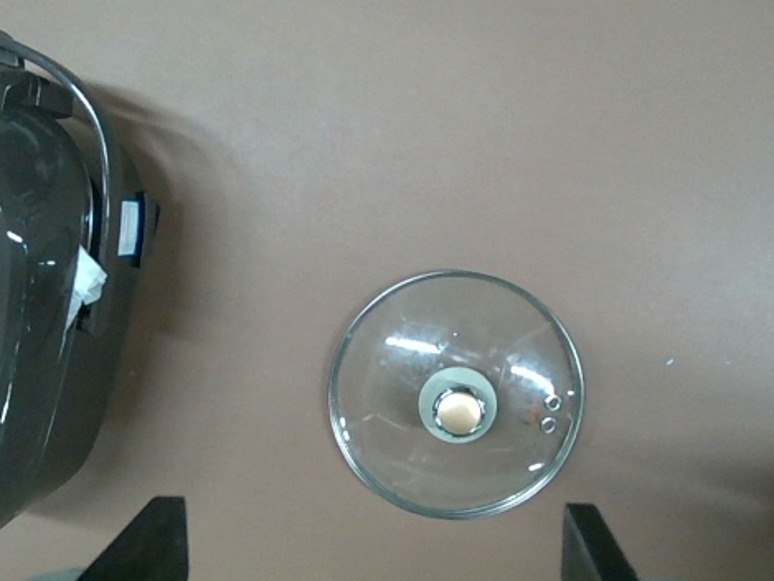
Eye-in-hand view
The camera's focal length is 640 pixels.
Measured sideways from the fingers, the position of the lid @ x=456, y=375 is 46 mm right.
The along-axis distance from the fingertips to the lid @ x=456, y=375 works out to 414 mm.
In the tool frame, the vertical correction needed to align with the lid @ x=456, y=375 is 46 mm down.
